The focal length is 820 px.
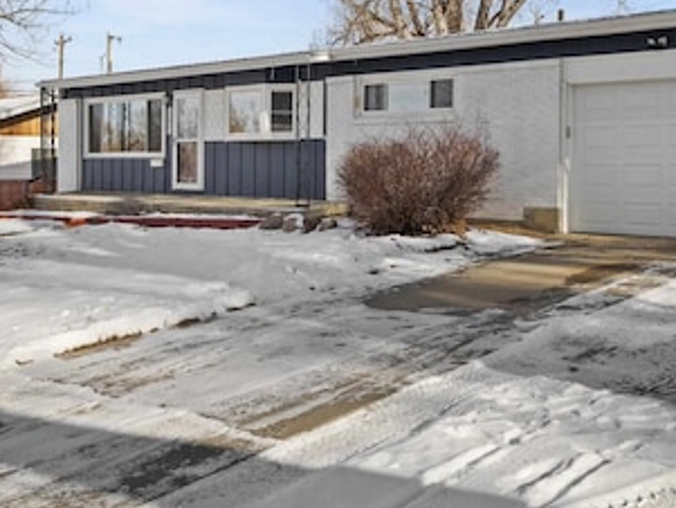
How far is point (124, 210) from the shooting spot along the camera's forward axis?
16.7 m

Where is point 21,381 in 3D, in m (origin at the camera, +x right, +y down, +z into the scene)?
(-1.96, 0.77, 5.16)

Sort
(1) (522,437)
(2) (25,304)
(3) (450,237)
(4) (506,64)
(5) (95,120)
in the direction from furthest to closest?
(5) (95,120)
(4) (506,64)
(3) (450,237)
(2) (25,304)
(1) (522,437)

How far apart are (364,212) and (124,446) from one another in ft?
24.4

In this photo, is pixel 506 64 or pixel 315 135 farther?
pixel 315 135

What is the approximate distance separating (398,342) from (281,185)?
1028 centimetres

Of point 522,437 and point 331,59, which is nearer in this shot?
point 522,437

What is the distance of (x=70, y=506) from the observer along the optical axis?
3.27 meters

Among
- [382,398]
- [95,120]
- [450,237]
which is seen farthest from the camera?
[95,120]

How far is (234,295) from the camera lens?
289 inches

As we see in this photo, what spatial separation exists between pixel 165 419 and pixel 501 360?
203cm

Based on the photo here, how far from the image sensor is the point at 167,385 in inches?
194

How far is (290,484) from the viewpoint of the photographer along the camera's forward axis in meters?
3.35

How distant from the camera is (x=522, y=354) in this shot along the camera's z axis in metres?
5.18

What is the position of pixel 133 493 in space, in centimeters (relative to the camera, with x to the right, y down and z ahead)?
(-81, 94, 336)

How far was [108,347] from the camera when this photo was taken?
597 centimetres

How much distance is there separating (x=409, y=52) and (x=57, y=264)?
22.8 feet

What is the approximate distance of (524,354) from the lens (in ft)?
17.0

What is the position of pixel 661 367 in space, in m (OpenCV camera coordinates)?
(1.86, 0.64, 4.81)

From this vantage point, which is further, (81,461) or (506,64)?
(506,64)

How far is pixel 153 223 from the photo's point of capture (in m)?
14.4

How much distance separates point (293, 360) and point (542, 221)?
7.59 metres

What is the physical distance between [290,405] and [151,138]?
47.4 feet
